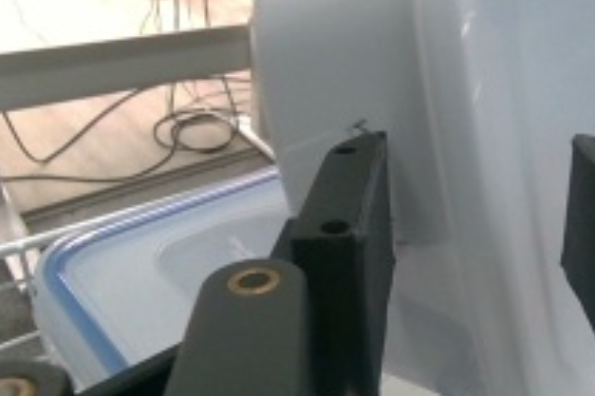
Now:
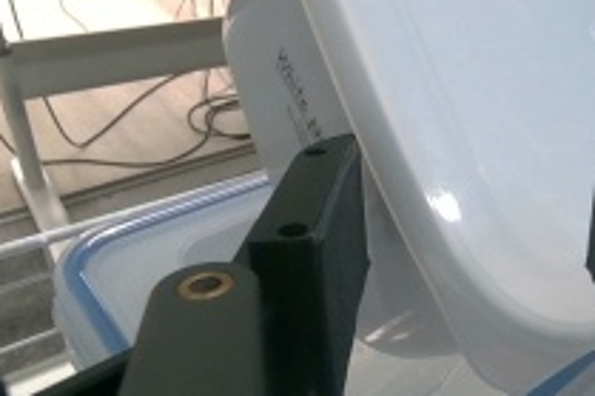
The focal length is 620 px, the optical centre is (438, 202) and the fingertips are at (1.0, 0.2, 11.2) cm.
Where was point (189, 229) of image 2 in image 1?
[162, 234]
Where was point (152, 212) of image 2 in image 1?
[126, 218]
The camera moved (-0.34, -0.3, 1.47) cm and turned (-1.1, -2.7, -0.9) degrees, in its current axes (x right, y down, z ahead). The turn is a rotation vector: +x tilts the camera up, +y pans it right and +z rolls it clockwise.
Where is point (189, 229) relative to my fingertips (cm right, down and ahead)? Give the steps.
Match in image 1: (162, 234)
Lens distortion: small
Corrected for the turn = (162, 234) rotated by (1.1, 2.7, 0.9) degrees = (196, 218)
Parallax in y = 218 - 229 = -11 px
Pixels from centre = 218 - 202 = 16 px
Depth = (focal length × move down - pixels from centre × move ahead) / parallax = (620 × (-0.3) - 16 × 1.47) / (-11) = (-186 - 23.52) / (-11) = -209.52 / (-11) = 19.0 cm
Right of the camera = (x - centre x) × depth / focal length = (189 - 438) × 19.0 / 620 = -7.6 cm
Down from the camera = (y - centre y) × depth / focal length = (229 - 202) × 19.0 / 620 = 0.8 cm
Offset = (right, down, depth) - fingertips = (-7.6, 0.8, 19.0) - (1.0, 0.2, 11.2) = (-8.6, 0.6, 7.8) cm
Would the fingertips close on that exact spot? no
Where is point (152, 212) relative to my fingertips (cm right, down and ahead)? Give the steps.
Match in image 1: (126, 218)
Lens distortion: small, but the shift is too small to rely on once the turn is undone
Estimated depth ≈ 18.5 cm
Right of the camera = (x - centre x) × depth / focal length = (152 - 438) × 18.5 / 620 = -8.5 cm
Down from the camera = (y - centre y) × depth / focal length = (212 - 202) × 18.5 / 620 = 0.3 cm
Offset = (right, down, depth) - fingertips = (-8.5, 0.3, 18.5) - (1.0, 0.2, 11.2) = (-9.5, 0.1, 7.3) cm
Would the fingertips close on that exact spot? no
